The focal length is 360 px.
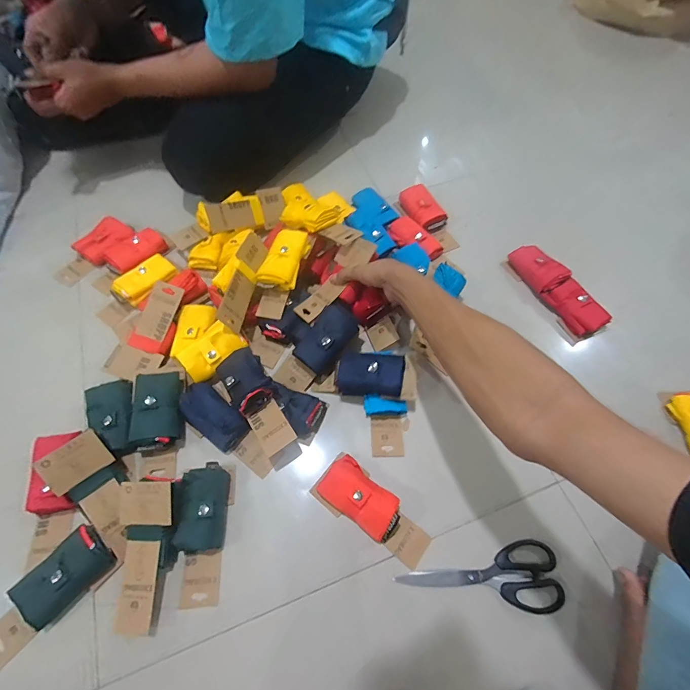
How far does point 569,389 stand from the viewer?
282 mm

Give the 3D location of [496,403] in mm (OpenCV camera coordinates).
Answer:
(129, 49, 309)

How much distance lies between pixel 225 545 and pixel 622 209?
1681 mm

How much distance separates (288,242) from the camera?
579 millimetres

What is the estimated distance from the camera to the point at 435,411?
537 millimetres

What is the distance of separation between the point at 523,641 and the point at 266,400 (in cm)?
41.6

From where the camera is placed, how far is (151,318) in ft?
1.847

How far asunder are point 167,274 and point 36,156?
1.759ft

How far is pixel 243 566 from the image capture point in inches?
17.55

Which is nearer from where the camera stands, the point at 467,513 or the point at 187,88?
the point at 467,513

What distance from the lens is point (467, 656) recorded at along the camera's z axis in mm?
404

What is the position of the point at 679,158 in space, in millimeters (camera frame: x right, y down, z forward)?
(1034, -575, 1121)

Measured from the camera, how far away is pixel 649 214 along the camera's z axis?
1.285m

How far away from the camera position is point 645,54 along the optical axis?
1.064 metres

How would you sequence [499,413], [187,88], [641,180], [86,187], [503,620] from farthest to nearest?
[641,180] → [86,187] → [187,88] → [503,620] → [499,413]

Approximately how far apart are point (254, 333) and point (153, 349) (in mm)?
151

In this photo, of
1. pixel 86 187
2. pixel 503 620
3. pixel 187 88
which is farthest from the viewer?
pixel 86 187

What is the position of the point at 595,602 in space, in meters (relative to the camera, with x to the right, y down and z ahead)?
(0.298, 0.306, 0.432)

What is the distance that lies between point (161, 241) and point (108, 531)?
48.4cm

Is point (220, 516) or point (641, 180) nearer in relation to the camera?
point (220, 516)

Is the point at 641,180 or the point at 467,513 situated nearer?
the point at 467,513

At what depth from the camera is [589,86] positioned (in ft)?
4.024

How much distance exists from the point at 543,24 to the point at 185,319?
158.8 centimetres
